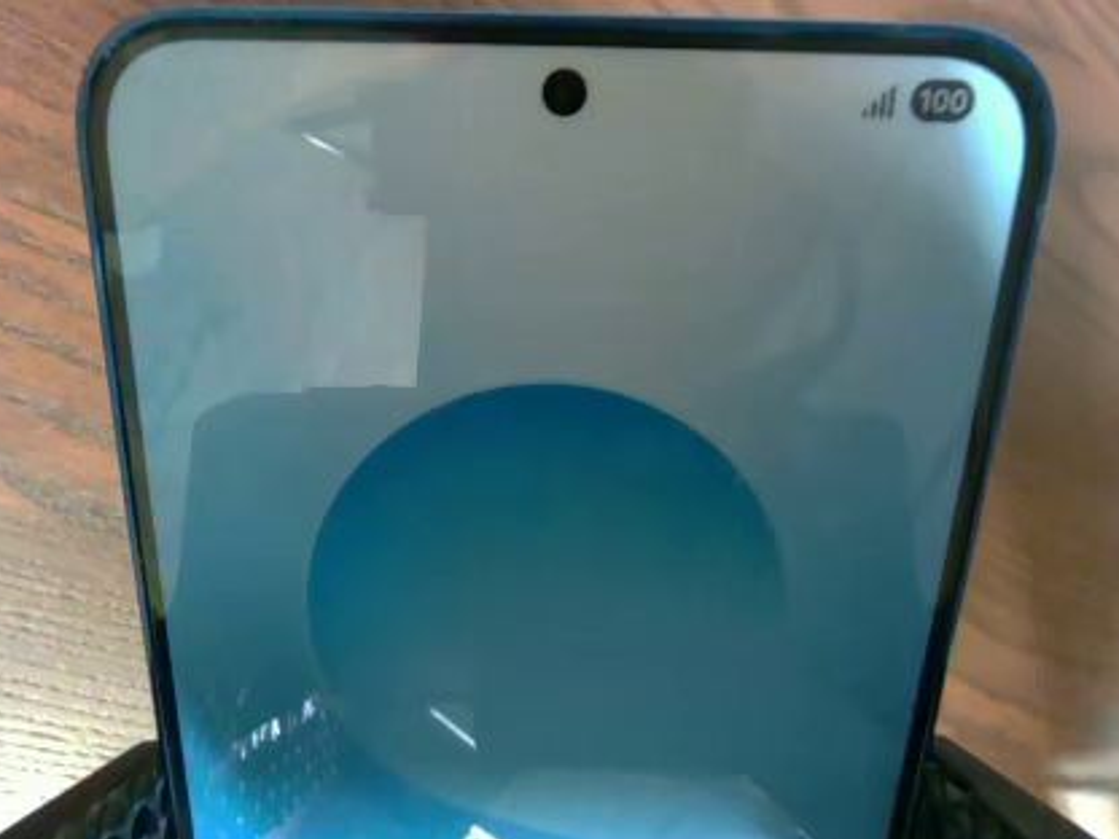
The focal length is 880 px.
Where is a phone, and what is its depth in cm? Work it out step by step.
Position in the image: (560, 281)
Edges: (127, 489), (980, 489)
Span in pixels = 980 - 127 = 853 px
Actual span: about 7.6 cm
Distance from the camera = focal length * actual span / span in pixels = 880 * 7.6 / 853 = 7.8 cm
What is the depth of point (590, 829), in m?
0.089
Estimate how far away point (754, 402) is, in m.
0.075
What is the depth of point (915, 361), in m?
0.073
